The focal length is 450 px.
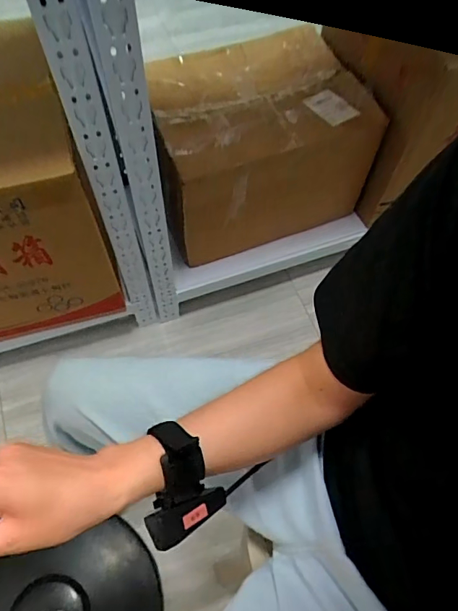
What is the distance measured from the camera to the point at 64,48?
520 mm

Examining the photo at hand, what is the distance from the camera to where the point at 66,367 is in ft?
1.950

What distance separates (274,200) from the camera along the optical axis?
3.445 feet

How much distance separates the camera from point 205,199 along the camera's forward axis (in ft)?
3.184

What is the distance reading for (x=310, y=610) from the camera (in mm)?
449

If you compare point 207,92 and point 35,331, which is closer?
point 207,92

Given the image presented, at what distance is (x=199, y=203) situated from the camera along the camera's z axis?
3.211ft

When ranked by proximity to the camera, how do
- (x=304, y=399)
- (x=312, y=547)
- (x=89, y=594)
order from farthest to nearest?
(x=89, y=594)
(x=312, y=547)
(x=304, y=399)

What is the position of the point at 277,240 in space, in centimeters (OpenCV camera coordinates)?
(12.5, -17.0, 118.0)

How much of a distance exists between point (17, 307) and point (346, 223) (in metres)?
0.811

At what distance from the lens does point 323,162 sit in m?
1.002

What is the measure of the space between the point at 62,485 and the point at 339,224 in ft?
3.296

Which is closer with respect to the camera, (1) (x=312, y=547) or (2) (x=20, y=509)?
(2) (x=20, y=509)

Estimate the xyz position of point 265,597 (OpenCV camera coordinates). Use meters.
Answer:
(0.038, 0.307, 0.478)

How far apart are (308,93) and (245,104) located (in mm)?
136

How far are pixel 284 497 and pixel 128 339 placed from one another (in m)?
0.791

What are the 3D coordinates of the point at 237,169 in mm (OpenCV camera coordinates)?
(16, -268, 896)

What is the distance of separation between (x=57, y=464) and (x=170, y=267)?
0.695 metres

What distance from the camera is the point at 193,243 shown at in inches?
43.88

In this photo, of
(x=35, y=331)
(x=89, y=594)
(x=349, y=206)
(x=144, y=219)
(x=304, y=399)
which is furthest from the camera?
(x=349, y=206)

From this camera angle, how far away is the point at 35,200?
69.1cm

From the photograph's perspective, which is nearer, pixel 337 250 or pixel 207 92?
pixel 207 92

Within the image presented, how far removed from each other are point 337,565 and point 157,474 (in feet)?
0.713
